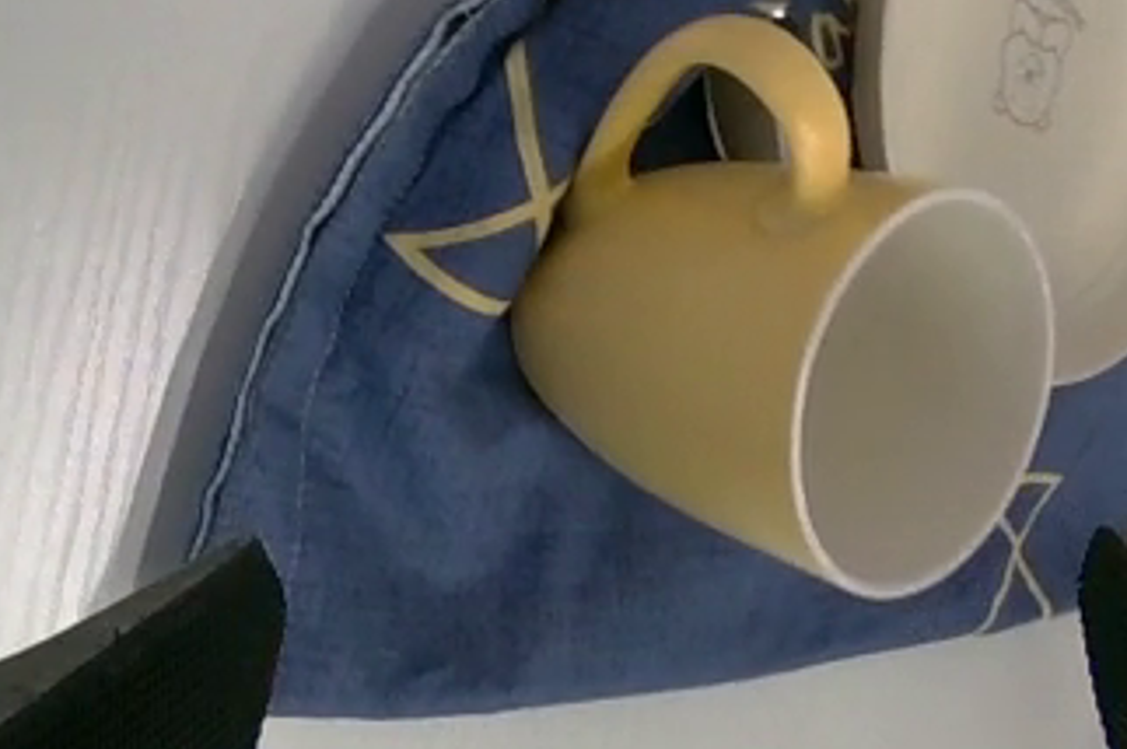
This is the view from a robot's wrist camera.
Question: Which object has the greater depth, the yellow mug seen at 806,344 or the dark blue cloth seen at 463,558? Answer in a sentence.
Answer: Out of the yellow mug seen at 806,344 and the dark blue cloth seen at 463,558, the one further from the camera is the dark blue cloth.

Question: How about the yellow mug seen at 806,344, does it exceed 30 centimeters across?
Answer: No

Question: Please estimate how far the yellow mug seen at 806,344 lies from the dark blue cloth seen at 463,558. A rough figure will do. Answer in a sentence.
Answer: distance from the yellow mug seen at 806,344 to the dark blue cloth seen at 463,558 is roughly 0.11 meters

